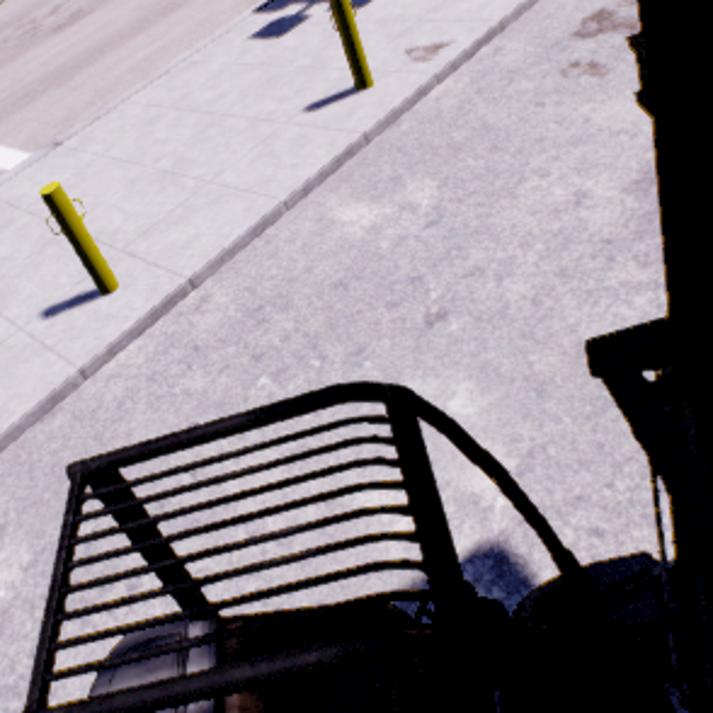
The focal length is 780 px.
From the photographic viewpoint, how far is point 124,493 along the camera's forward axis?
2.52 metres

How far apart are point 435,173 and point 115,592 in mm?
4675

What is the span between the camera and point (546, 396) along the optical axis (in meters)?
5.09

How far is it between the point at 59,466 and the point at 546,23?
726 centimetres

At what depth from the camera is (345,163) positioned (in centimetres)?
804

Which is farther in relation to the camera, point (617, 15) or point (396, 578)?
point (617, 15)

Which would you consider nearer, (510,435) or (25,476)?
(510,435)

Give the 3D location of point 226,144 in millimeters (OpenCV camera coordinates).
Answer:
(-1560, -2542, 8947)

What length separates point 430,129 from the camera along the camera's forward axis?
8.03 metres

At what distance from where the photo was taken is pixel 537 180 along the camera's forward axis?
6820mm

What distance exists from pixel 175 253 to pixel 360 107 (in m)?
2.78

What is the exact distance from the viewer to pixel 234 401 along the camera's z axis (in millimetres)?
5852

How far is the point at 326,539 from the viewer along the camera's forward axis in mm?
4745

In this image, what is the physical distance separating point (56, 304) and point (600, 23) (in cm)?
655

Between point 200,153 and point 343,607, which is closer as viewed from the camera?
point 343,607

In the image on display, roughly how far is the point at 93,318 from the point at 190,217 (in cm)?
160

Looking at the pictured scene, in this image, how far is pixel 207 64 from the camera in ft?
37.1

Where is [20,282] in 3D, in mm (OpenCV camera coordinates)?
(-3643, -804, 7951)

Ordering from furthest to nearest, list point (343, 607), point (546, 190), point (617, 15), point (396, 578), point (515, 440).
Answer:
point (617, 15) > point (546, 190) > point (515, 440) > point (396, 578) > point (343, 607)

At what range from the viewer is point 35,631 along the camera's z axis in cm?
481

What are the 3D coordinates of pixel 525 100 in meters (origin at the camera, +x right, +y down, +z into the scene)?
(1.65, -2.59, 7.89)

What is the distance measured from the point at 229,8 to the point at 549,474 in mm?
12423

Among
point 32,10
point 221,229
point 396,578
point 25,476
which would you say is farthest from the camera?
point 32,10
